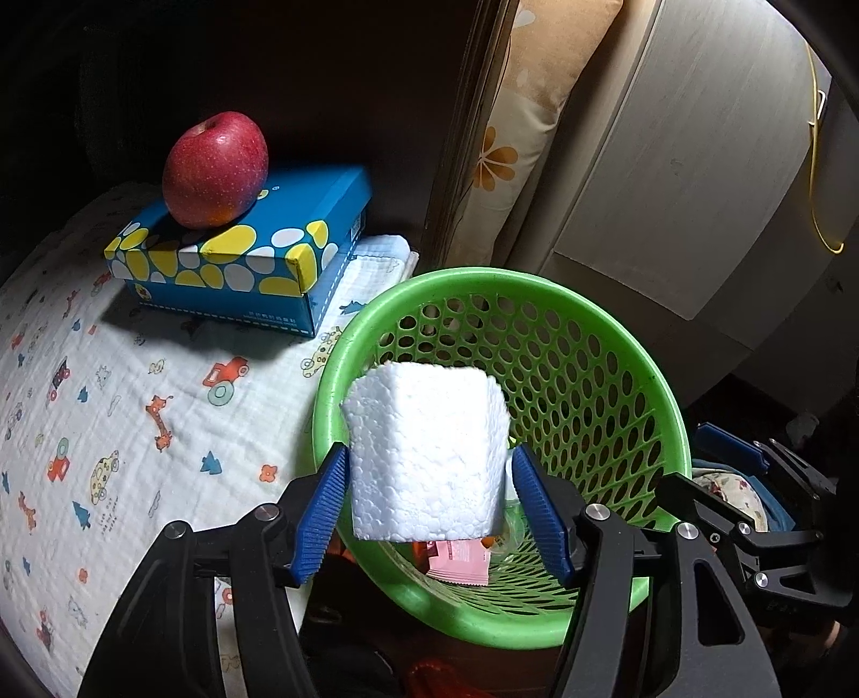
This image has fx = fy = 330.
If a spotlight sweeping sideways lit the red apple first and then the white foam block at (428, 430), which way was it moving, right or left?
Right
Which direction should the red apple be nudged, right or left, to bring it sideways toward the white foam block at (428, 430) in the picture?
Right
